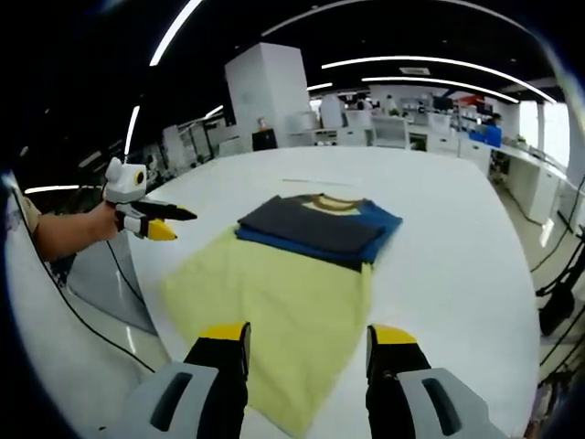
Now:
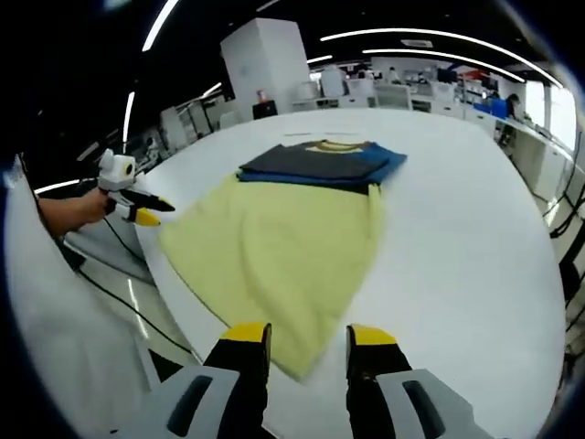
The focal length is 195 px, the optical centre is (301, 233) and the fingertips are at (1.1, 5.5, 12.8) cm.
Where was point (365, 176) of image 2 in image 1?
[359, 252]
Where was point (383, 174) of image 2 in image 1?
[377, 247]
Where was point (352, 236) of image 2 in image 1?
[342, 321]
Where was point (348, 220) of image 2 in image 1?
[340, 304]
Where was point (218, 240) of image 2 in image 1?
[218, 307]
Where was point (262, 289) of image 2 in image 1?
[261, 363]
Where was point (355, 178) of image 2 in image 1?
[349, 253]
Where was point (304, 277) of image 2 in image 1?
[298, 358]
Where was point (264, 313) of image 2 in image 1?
[262, 383]
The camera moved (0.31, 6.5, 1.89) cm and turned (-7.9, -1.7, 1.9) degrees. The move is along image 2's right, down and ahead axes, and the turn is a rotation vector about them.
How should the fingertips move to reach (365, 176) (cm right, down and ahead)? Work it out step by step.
Match in image 1: (359, 252)
Lens distortion: too large to triangulate
Depth ≈ 25.5 cm
Right of the camera ≈ 9.0 cm
Down from the camera ≈ -7.9 cm
Offset = (right, down, depth) - fingertips = (9.0, -7.9, 25.5) - (1.1, 5.5, 12.8) = (7.9, -13.4, 12.7) cm
Is that point where the fingertips would close? no
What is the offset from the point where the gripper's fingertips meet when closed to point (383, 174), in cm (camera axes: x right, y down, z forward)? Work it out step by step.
Match in image 1: (377, 247)
Lens distortion: too large to triangulate
Depth ≈ 25.2 cm
Right of the camera ≈ 11.8 cm
Down from the camera ≈ -8.5 cm
Offset = (right, down, depth) - fingertips = (11.8, -8.5, 25.2) - (1.1, 5.5, 12.8) = (10.7, -14.0, 12.4) cm
Is that point where the fingertips would close? no
